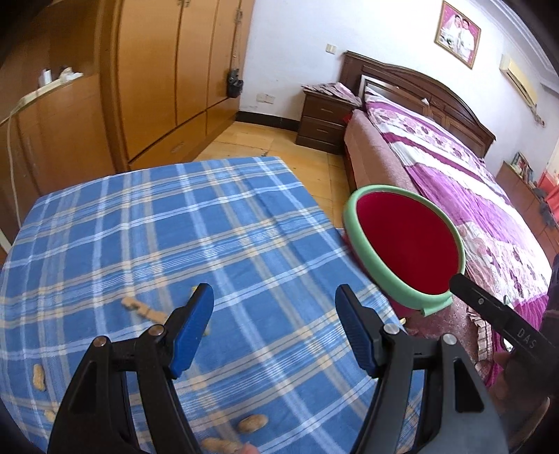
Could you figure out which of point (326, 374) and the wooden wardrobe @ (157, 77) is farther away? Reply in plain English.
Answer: the wooden wardrobe @ (157, 77)
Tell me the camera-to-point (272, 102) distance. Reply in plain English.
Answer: The depth is 1.865 m.
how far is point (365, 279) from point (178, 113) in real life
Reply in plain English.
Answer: Estimated: 1.163 m.
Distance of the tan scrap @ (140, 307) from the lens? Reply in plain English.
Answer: Around 0.171 m.
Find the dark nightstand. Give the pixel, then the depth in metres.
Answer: (325, 119), 1.600 m
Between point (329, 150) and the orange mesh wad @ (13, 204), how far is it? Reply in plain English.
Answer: No orange mesh wad in view, so I can't say.
